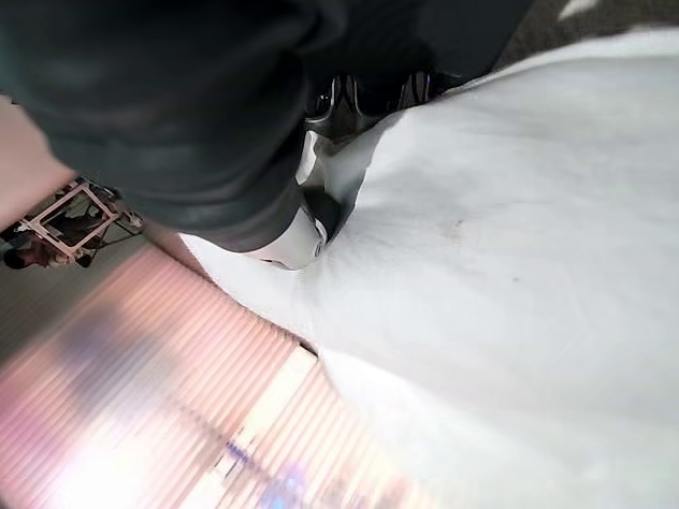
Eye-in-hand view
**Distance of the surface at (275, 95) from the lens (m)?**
0.076 m

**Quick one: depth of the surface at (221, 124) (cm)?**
7.1 cm

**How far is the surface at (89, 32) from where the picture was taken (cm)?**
5.1 cm

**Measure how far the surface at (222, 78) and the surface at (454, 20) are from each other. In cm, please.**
11.8 cm

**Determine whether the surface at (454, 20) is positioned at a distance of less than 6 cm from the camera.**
no

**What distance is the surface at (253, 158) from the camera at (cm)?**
8.1 cm

